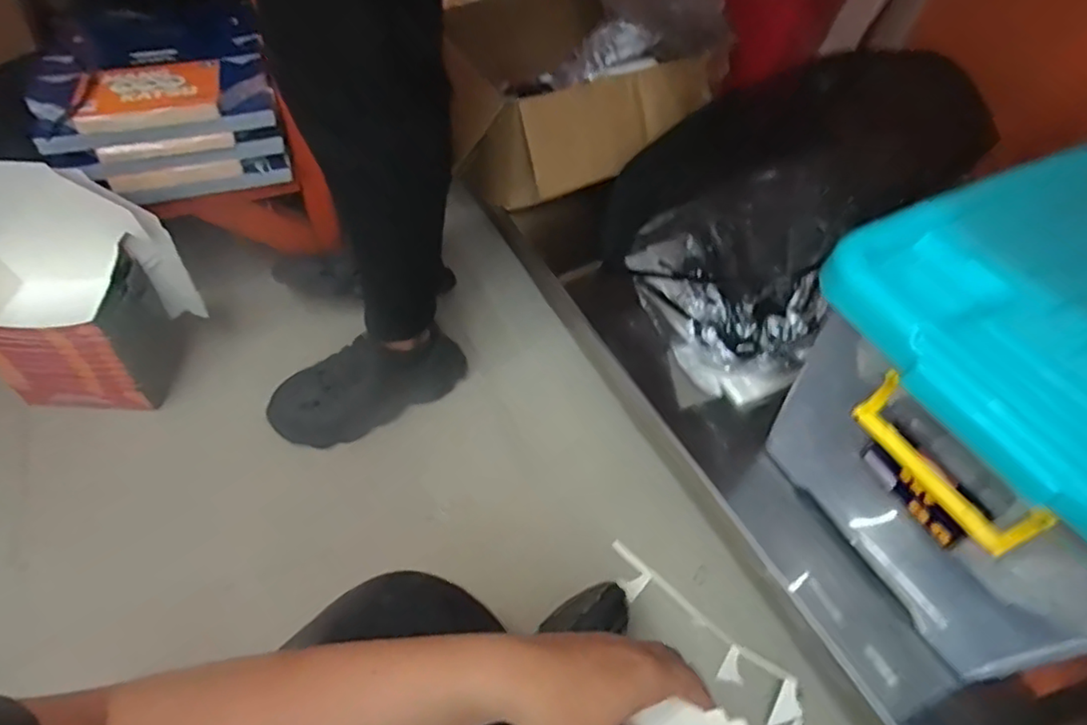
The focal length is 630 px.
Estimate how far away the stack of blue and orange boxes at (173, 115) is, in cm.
88.1
